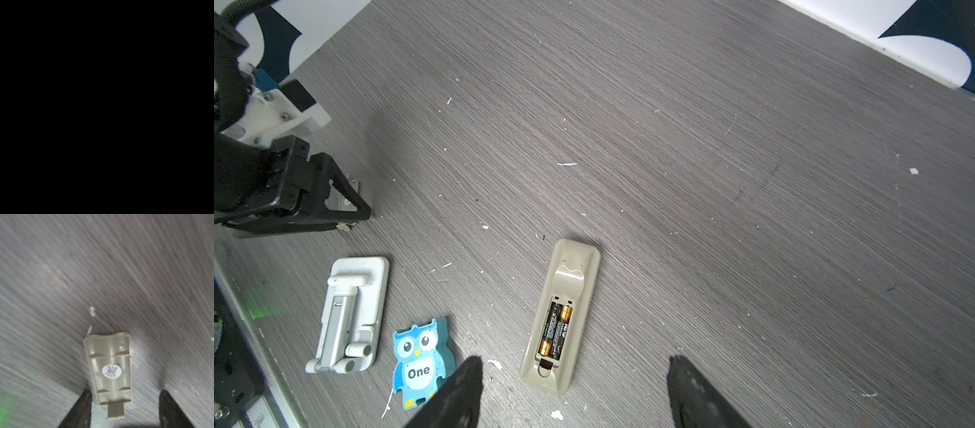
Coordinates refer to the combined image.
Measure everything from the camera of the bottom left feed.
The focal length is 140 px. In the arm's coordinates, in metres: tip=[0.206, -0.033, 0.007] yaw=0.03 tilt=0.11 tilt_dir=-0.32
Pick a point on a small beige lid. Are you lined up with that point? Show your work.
Small beige lid: pixel (111, 368)
Spot straight below the gripper: (122, 397)
Error right in the image ≈ -0.007 m
Error up in the image ≈ 0.026 m
Image right, in the arm's axes = (cos(yaw), sin(yaw)) = (cos(0.03), sin(0.03)) = (1.000, 0.030)
Image up, in the arm's axes = (-sin(yaw), cos(yaw)) = (-0.030, 1.000)
Move = error right × image right + error up × image up = -0.007 × (1.000, 0.030) + 0.026 × (-0.030, 1.000) = (-0.008, 0.026) m
New position = tip + move = (0.206, -0.033) + (-0.008, 0.026) = (0.198, -0.007) m
Distance to move = √((-0.008)² + 0.026²) = 0.027 m
Lined up (within 0.02 m)? 0.027 ≥ 0.02, so no
